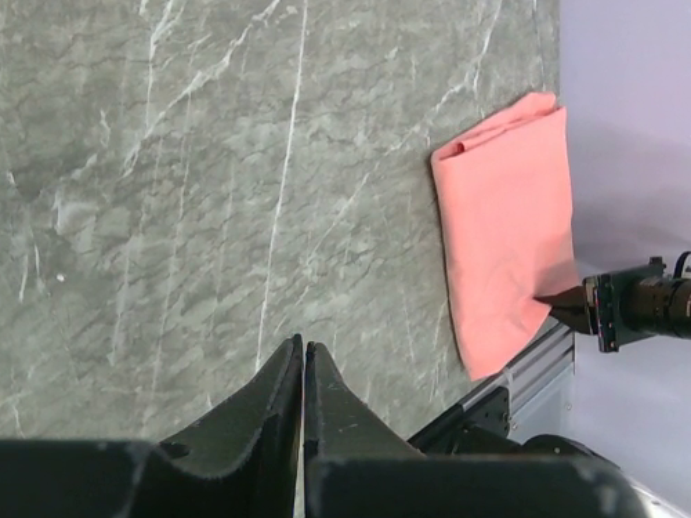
**Looking at this photo, would you say the point at 478,173 is nearer to the camera than the point at 499,354? Format: JSON**
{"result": true}

**what is distance between the point at 354,339 and the point at 499,354
[m] Round it. Format: JSON**
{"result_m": 0.21}

**Depth to the point at 485,176, please. [m] Round it. Format: JSON**
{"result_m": 0.52}

**Need depth of the point at 354,339 from the camera. [m] Round it. Format: JSON**
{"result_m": 0.46}

**What's the depth of the point at 400,184 in this frame (m)? Round it. Format: JSON**
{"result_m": 0.47}

**Tell me how far into the scene the point at 395,65 sits, measured from the camera. [m] Round it. Format: JSON**
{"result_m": 0.45}

